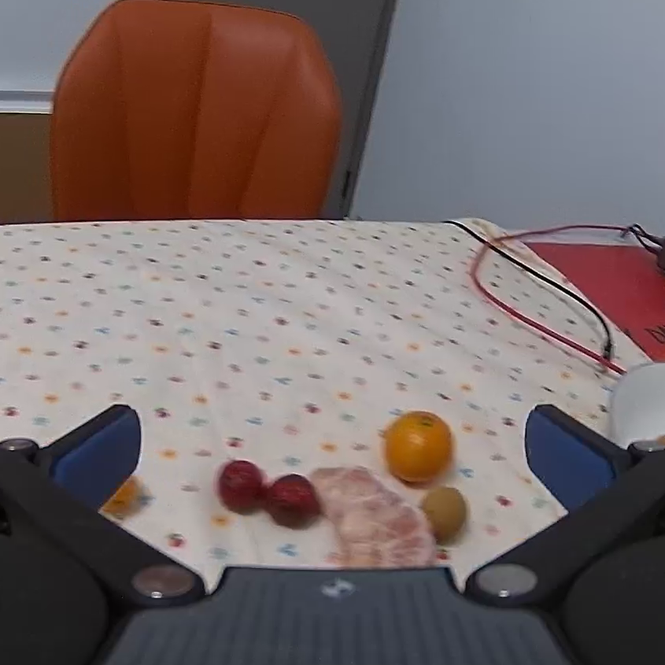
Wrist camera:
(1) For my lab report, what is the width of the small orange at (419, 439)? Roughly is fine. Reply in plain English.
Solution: In reality, the small orange at (419, 439) is 4 cm wide.
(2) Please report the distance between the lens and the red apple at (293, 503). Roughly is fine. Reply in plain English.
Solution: The camera is separated from the red apple at (293, 503) by 26 cm.
